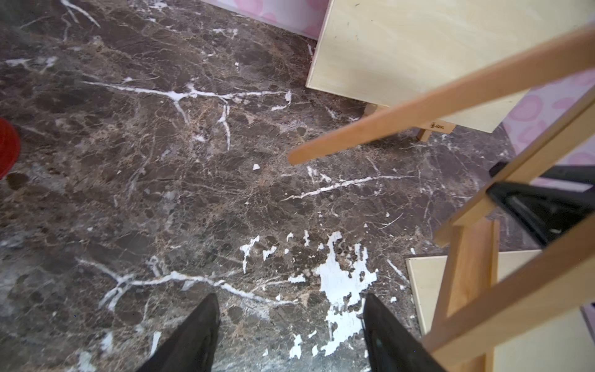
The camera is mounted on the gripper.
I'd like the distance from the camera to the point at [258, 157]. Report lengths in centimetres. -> 30.2 cm
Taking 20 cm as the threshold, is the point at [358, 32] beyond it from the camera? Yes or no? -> yes
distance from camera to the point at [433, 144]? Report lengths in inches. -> 18.1 in
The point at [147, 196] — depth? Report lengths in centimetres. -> 23.7 cm
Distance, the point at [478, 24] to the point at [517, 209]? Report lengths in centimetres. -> 29.6 cm
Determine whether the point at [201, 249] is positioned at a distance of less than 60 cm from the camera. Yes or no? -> yes
